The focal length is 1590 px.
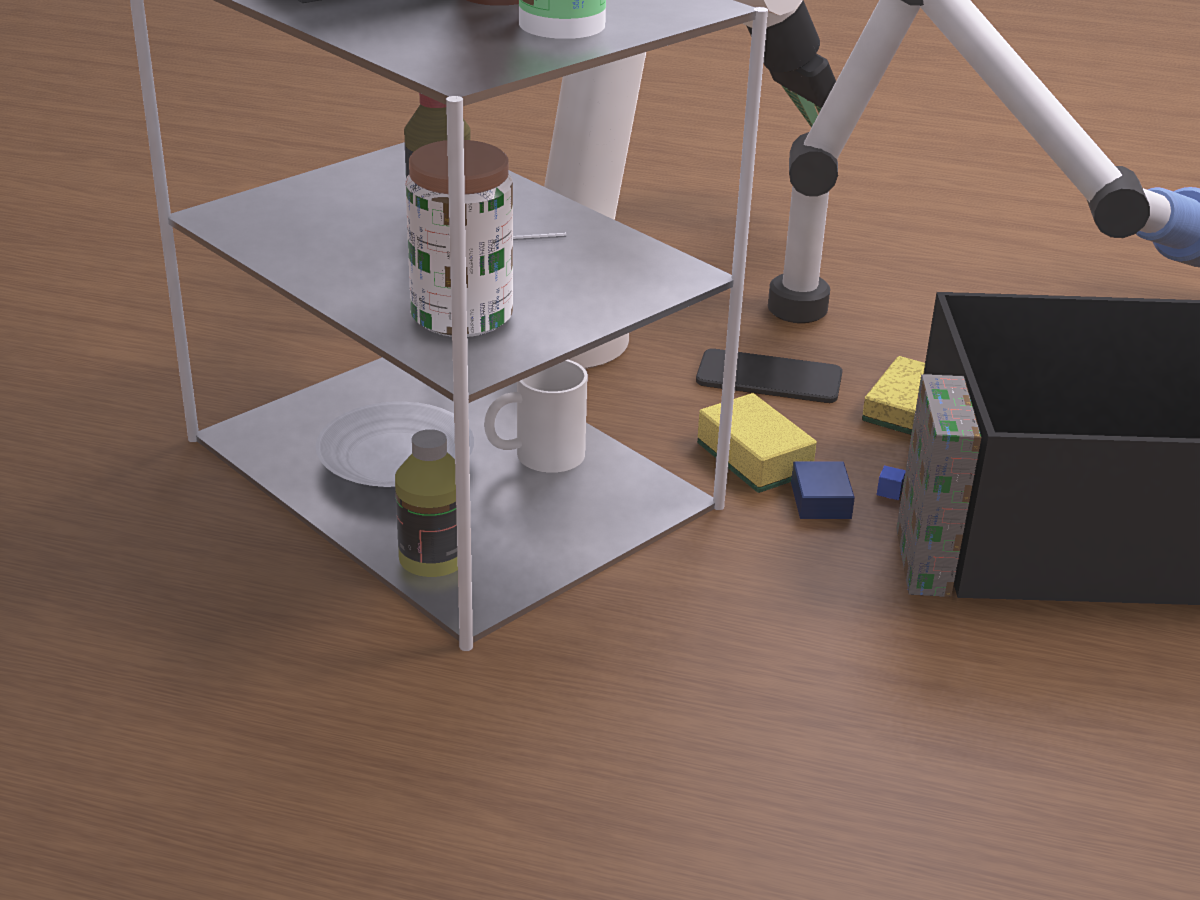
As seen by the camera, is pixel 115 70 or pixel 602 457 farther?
pixel 115 70

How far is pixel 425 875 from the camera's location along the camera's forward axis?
112.6 cm

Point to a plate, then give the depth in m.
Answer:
[380,439], 1.580 m

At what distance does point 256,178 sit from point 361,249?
0.784 metres

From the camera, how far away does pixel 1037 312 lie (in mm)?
1541

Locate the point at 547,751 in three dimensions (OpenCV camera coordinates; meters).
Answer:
(-0.041, 0.234, 1.234)

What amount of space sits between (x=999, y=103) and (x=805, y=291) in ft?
2.669

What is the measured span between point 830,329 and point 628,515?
45.5cm

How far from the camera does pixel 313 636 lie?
1341 mm

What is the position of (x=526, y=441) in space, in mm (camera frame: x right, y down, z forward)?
(-71, -8, 1539)

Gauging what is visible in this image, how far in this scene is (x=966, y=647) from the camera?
135.4cm

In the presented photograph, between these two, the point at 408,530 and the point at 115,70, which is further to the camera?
the point at 115,70

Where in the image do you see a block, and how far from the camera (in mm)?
(822, 490), 1499 mm

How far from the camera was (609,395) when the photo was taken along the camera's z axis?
5.530ft

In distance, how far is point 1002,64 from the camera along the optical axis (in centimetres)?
159.6

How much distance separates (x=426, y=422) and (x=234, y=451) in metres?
0.190

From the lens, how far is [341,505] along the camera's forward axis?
1.490 metres

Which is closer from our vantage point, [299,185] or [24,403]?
[299,185]

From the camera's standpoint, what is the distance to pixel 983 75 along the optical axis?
161.2 cm
